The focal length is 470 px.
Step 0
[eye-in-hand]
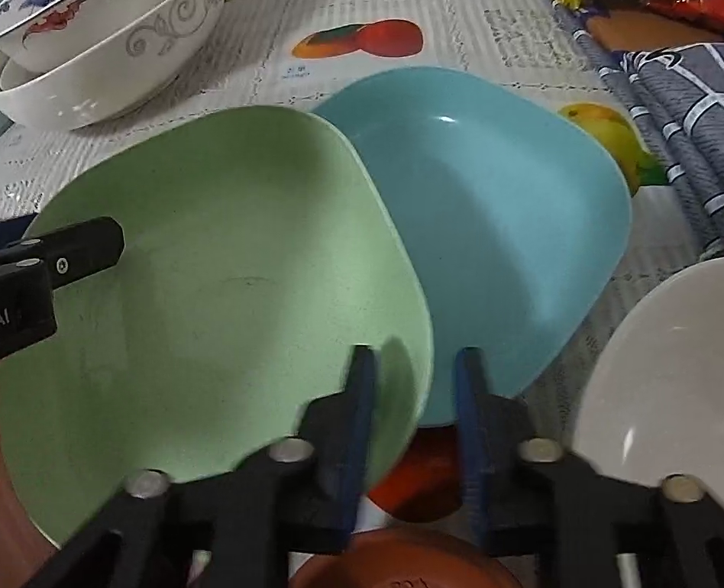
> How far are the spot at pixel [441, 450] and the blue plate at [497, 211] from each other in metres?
The vector from the spot at pixel [441, 450] to the blue plate at [497, 211] has a length of 0.097 meters.
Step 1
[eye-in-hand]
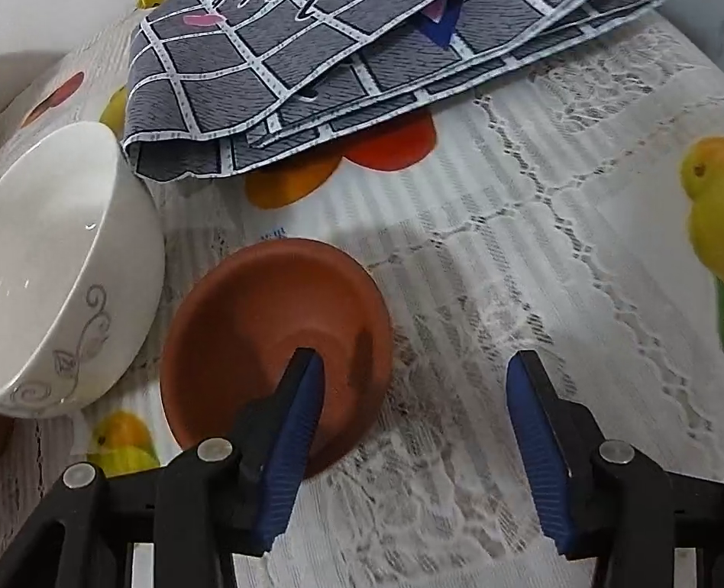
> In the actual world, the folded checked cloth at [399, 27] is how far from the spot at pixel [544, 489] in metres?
The 3D distance between the folded checked cloth at [399, 27] and the spot at pixel [544, 489] comes to 0.177 meters.
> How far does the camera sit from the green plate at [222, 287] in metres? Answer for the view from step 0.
The z-distance from the camera to the green plate at [222, 287] is 0.162 meters.
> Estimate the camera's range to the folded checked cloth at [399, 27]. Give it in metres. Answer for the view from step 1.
Measured from the camera, the folded checked cloth at [399, 27] is 0.173 meters away.
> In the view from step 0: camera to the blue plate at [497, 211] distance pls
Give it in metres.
Relative to the camera, the blue plate at [497, 211] sits at a depth of 0.183 meters.
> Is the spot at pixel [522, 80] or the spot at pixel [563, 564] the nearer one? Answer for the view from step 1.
The nearer to the camera, of the spot at pixel [522, 80] and the spot at pixel [563, 564], is the spot at pixel [563, 564].
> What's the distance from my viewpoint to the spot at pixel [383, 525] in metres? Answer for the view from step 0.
The camera's distance to the spot at pixel [383, 525] comes out to 0.144 meters.
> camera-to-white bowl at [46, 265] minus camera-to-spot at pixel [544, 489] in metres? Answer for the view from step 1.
The extra depth of the white bowl at [46, 265] over the spot at pixel [544, 489] is 0.111 meters.
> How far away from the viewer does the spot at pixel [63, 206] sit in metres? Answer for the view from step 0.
The distance from the camera to the spot at pixel [63, 206] is 0.151 meters.
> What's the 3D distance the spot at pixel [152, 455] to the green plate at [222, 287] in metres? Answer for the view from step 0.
Taking depth into account, the spot at pixel [152, 455] and the green plate at [222, 287] are 0.065 meters apart.
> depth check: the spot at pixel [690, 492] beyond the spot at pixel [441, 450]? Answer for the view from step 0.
no
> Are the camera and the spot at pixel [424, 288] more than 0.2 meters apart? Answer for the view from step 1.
no
